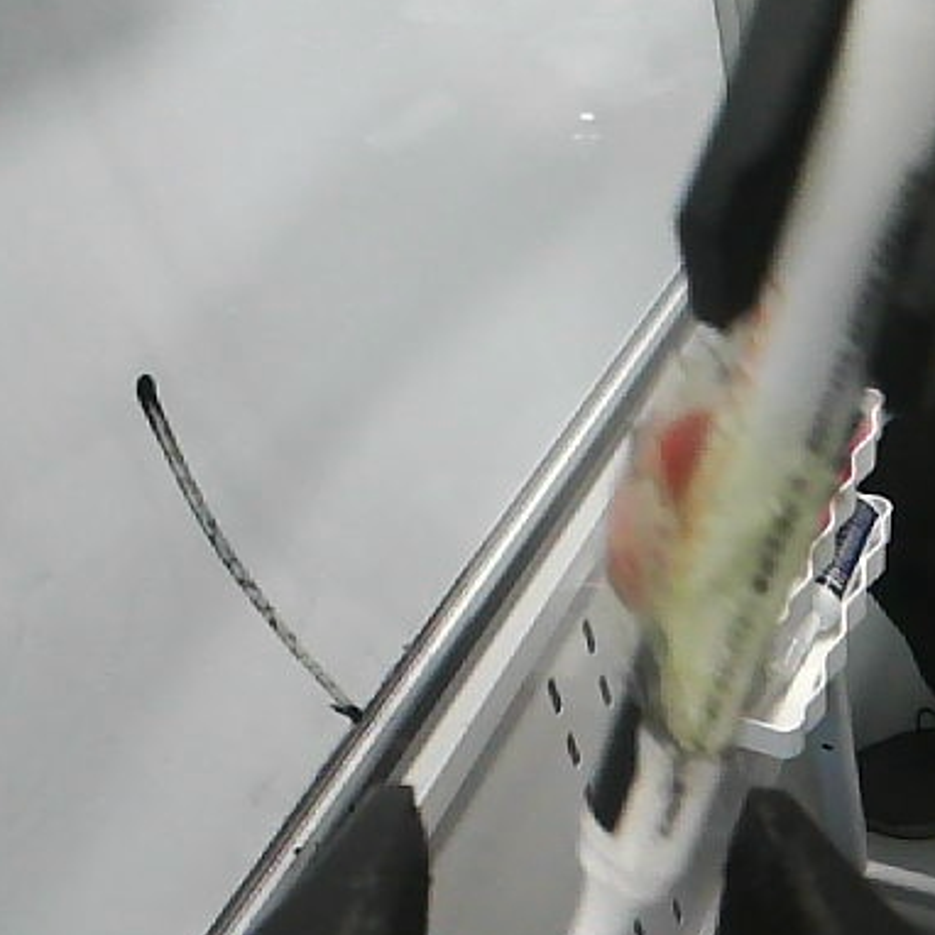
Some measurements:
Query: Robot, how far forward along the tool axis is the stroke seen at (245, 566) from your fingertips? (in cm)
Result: 23.4 cm
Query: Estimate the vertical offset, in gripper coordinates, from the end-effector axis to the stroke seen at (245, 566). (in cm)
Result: 6.3 cm down
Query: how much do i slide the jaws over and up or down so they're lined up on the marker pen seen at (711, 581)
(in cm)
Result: 1.4 cm to the right; 2.3 cm up
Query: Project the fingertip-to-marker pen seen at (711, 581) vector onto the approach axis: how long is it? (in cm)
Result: 1.7 cm
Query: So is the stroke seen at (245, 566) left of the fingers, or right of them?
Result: left
